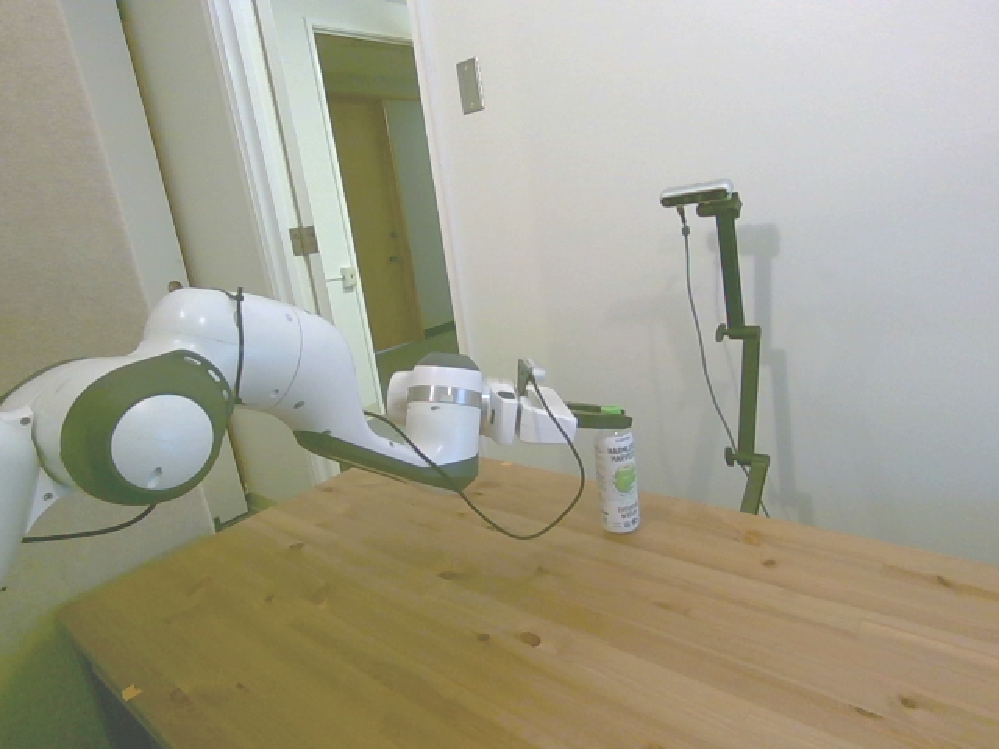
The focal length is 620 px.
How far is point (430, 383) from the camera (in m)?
0.765
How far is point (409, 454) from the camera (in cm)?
71.7
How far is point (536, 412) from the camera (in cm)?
80.8
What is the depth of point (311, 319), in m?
0.628
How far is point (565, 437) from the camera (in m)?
0.813
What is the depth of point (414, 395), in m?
0.777
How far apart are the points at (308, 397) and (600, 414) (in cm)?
43.4
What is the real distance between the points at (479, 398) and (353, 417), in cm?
18.5
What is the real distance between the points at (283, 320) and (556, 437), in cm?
38.1
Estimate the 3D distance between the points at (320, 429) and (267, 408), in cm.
5.7
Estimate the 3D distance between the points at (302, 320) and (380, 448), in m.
0.167
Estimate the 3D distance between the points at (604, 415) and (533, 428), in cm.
13.3
